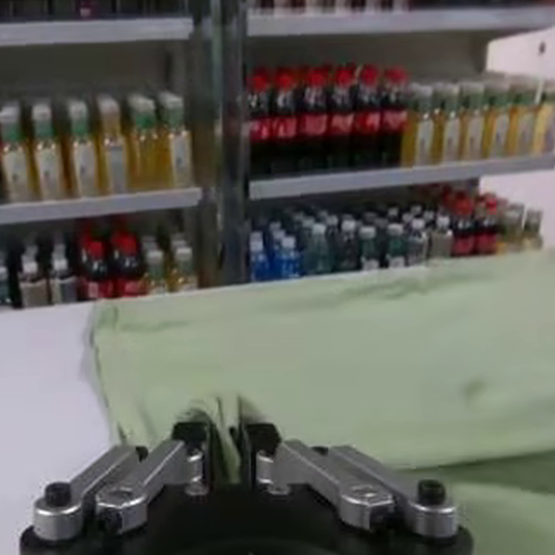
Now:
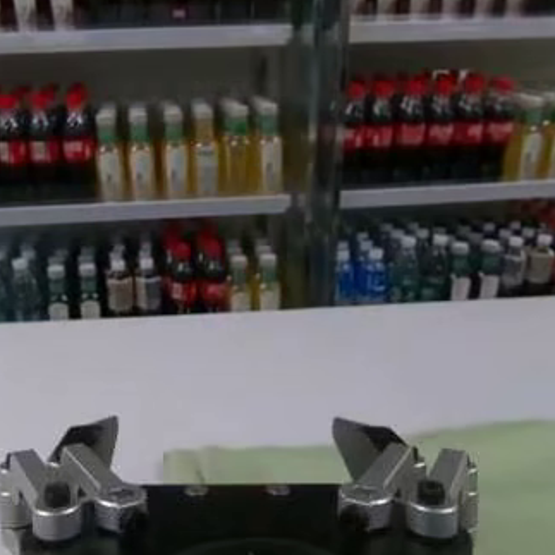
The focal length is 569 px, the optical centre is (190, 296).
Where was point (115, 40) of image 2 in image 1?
[13, 34]
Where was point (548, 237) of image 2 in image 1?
[446, 219]
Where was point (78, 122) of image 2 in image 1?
out of view
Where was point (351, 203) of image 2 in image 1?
[261, 194]
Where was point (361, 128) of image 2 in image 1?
[266, 119]
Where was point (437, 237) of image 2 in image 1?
[346, 224]
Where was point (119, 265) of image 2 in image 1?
[31, 267]
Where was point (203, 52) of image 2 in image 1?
[107, 48]
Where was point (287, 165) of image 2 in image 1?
[197, 159]
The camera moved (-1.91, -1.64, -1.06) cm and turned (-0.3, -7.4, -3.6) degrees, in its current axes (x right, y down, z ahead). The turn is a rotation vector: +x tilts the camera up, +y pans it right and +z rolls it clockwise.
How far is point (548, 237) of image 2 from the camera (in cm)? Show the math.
Match in image 1: (446, 219)
Lens distortion: small
Without the rotation = (446, 219) rotated by (0.3, 7.4, 3.6) degrees = (545, 230)
Shift in y = 230 - 237 = -7 px, too small to triangulate
Depth: about 140.4 cm
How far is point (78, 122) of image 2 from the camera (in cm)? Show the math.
Match in image 1: out of view, so can't triangulate
Depth: about 123.4 cm
